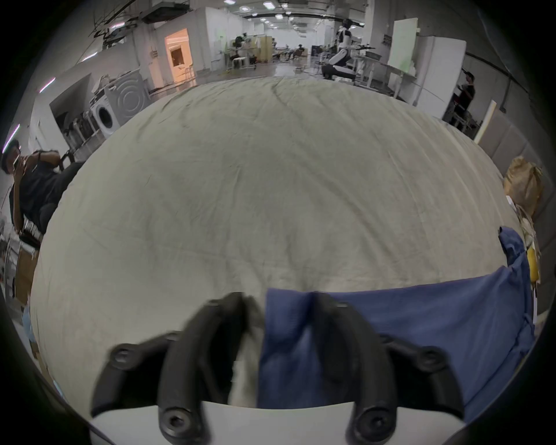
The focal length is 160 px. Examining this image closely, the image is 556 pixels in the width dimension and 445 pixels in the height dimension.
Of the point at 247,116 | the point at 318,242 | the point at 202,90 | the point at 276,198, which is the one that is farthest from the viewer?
the point at 202,90

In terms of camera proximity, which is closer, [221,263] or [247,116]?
[221,263]

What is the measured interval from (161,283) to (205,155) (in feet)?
0.535

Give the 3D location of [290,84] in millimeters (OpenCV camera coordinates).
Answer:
(40, -446, 408)

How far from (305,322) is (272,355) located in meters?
0.032

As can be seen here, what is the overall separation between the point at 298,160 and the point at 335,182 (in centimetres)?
5.1

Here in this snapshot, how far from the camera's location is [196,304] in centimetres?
10.3

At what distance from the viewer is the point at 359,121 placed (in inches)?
10.11

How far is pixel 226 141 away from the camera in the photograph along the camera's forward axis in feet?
0.687

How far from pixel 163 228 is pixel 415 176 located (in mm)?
318

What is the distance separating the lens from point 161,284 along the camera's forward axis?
4.31 inches

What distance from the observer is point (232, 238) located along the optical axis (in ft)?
0.431

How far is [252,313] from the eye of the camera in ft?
0.331

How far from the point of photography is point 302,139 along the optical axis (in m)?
0.207

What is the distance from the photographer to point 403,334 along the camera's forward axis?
86 millimetres

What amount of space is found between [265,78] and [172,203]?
657mm

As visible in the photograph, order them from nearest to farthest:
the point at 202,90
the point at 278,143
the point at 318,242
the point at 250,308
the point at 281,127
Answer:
the point at 250,308
the point at 318,242
the point at 278,143
the point at 281,127
the point at 202,90

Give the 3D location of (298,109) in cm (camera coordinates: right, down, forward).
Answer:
(4.0, -22.1, 27.1)

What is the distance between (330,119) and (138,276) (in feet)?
1.164

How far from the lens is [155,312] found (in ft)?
0.316

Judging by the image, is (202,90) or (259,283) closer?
(259,283)

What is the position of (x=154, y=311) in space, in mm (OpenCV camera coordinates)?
(-101, 72, 97)
